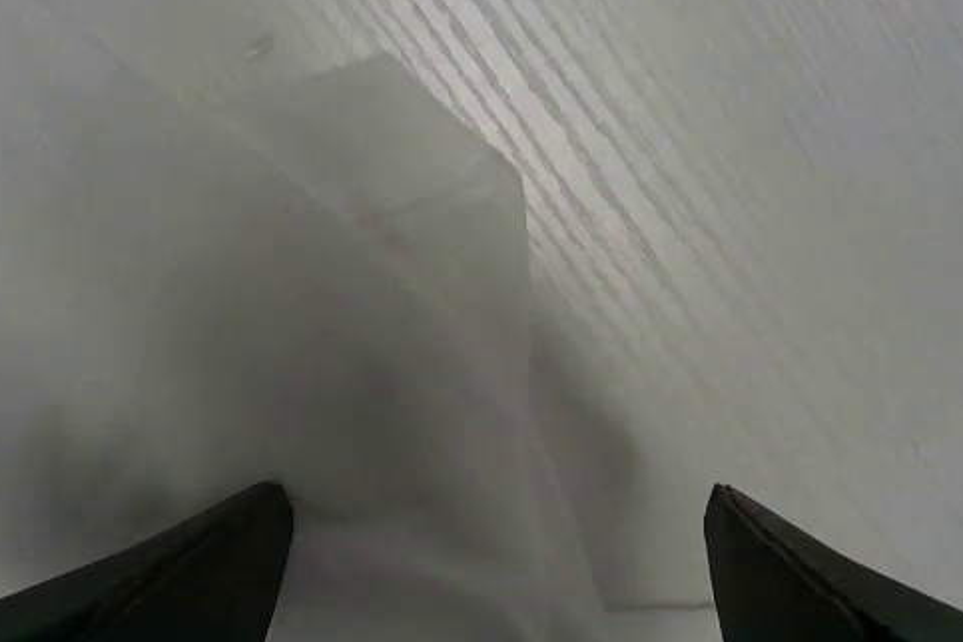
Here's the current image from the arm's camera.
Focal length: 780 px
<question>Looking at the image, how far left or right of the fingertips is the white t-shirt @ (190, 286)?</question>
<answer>left 60 millimeters</answer>
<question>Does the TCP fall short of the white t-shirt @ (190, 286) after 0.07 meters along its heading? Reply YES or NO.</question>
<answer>NO</answer>
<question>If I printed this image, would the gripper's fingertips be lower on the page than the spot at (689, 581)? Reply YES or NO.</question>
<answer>NO</answer>
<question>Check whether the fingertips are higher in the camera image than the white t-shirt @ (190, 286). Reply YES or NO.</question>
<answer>NO</answer>
